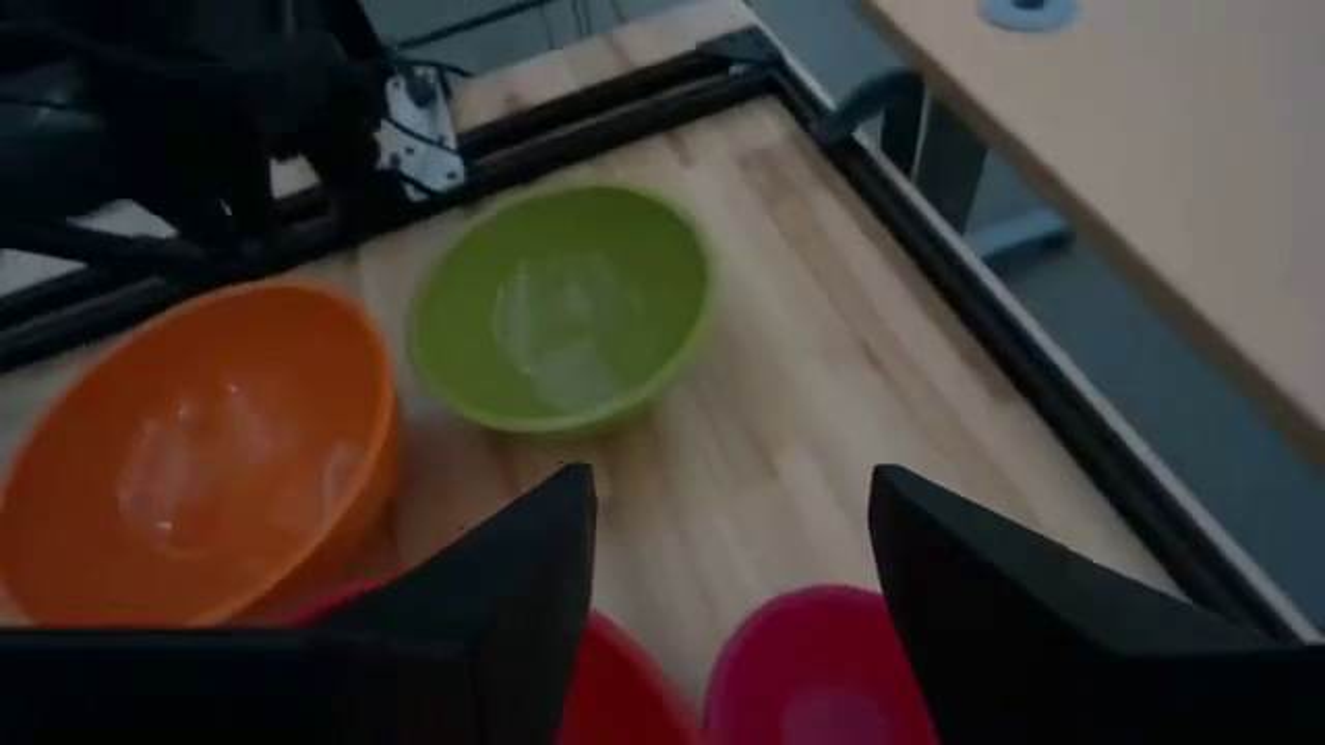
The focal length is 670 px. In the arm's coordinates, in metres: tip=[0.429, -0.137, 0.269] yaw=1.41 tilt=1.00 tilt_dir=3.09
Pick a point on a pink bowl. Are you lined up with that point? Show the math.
Pink bowl: at (816, 667)
Where the gripper would land if lowered vertically: (779, 738)
Offset right in the image ≈ 0.022 m
Offset up in the image ≈ 0.030 m
Image right, in the arm's axes = (cos(yaw), sin(yaw)) = (cos(1.41), sin(1.41)) = (0.160, 0.987)
Image up, in the arm's axes = (-sin(yaw), cos(yaw)) = (-0.987, 0.160)
Move = offset right * image right + offset up * image up = 0.022 * (0.160, 0.987) + 0.030 * (-0.987, 0.160) = (-0.026, 0.027) m
Goal = tip + move = (0.429, -0.137) + (-0.026, 0.027) = (0.403, -0.110) m
Length of the move = sqrt((-0.026)^2 + 0.027^2) = 0.037 m
Lined up (within 0.02 m)? 0.037 >= 0.02, so no
